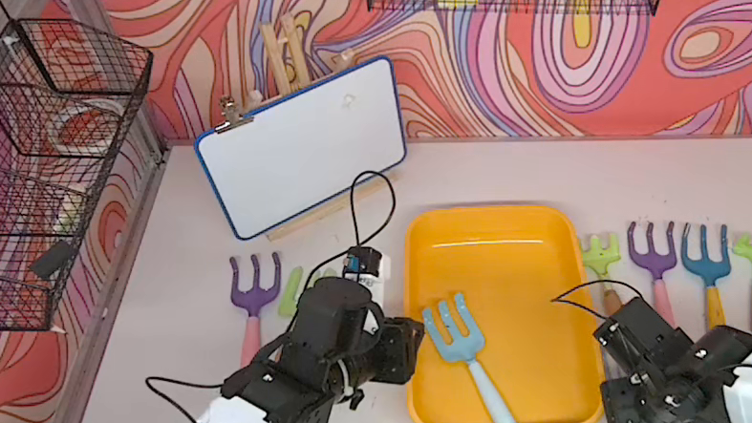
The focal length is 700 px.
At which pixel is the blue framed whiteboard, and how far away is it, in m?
(278, 161), 0.933 m
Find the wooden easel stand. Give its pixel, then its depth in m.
(284, 63), 0.928 m
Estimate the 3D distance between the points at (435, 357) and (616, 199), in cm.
40.7
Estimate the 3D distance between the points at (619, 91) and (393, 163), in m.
0.41
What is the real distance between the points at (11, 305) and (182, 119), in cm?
61.6
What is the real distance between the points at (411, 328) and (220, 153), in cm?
35.8
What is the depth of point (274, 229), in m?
1.07
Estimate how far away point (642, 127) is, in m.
1.25
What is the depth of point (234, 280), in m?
1.05
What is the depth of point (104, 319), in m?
1.06
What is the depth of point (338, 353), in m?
0.66
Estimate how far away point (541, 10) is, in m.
1.08
